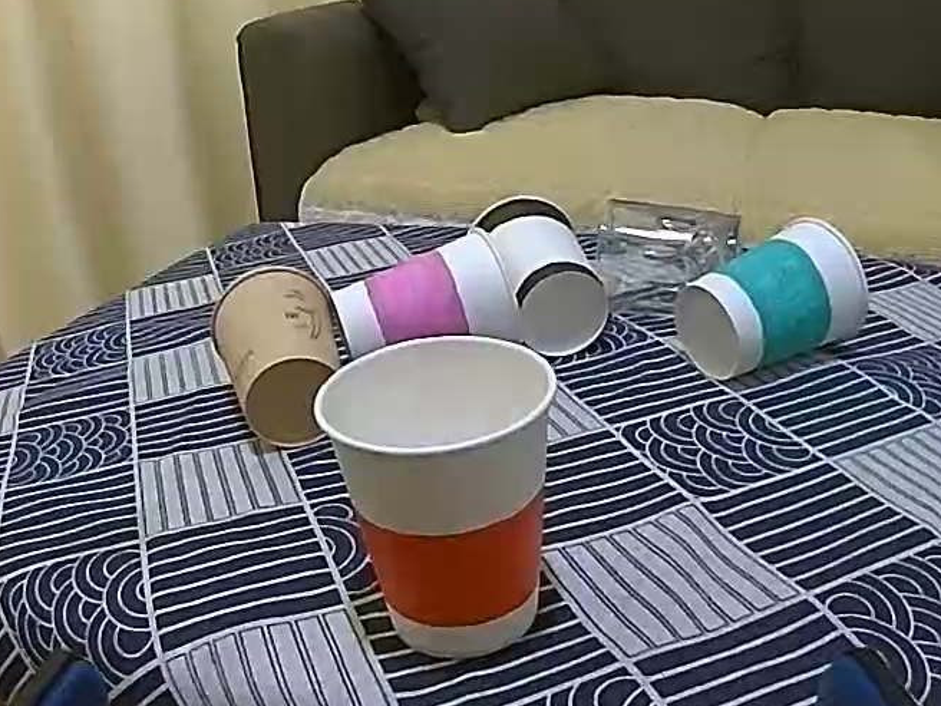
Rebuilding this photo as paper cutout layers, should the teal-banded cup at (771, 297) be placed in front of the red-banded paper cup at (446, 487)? no
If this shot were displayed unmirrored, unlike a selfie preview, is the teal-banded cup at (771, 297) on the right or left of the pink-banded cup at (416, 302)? right
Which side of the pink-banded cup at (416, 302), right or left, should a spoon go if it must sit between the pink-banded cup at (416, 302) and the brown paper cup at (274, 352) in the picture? left
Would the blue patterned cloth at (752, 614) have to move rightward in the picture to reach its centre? no
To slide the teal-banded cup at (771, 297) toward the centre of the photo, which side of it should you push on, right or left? right
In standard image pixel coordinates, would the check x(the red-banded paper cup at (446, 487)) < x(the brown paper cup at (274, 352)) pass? no
